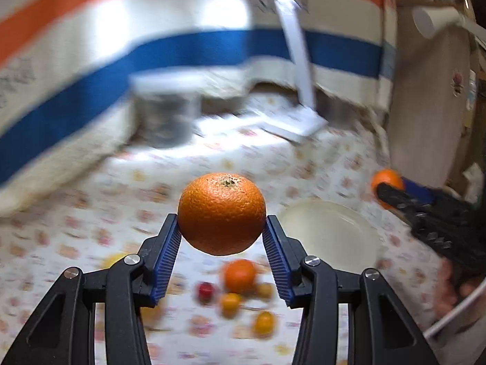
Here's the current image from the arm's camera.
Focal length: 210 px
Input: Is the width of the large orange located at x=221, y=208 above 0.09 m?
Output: no
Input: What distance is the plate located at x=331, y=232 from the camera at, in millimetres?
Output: Looks like 322 mm.
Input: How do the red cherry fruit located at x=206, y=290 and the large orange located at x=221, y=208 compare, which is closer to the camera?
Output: Looks like the large orange.
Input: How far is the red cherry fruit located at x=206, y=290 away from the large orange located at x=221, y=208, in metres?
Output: Just about 0.186 m.
